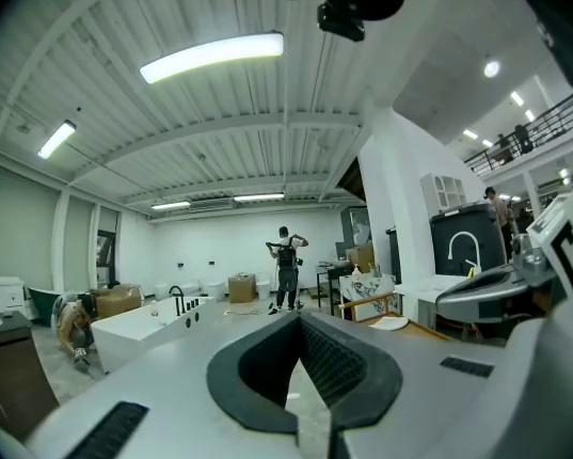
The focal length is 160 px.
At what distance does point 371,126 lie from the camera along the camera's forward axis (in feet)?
4.916

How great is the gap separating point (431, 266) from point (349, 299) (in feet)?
2.730

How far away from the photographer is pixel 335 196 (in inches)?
175.11

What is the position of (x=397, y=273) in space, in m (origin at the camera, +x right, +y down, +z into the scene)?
(1.363, 0.539, 1.687)

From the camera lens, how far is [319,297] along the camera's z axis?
117.67 inches

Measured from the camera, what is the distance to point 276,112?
5.951ft

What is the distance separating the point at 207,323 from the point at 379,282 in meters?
2.064

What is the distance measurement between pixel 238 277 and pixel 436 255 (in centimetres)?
412.2

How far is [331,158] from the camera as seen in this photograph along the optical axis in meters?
2.904

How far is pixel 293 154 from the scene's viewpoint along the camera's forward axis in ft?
9.042

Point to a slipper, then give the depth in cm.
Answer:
(387, 322), 69.7 cm

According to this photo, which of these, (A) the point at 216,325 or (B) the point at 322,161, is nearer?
(A) the point at 216,325

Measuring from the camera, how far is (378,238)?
202.5 centimetres

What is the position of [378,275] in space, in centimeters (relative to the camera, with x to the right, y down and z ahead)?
(99.3, 50.1, 155.0)

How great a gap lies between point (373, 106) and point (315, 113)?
2.412ft

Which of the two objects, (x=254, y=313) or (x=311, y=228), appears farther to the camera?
(x=311, y=228)

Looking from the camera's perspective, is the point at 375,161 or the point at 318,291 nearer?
the point at 375,161

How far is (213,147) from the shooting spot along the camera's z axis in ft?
7.719
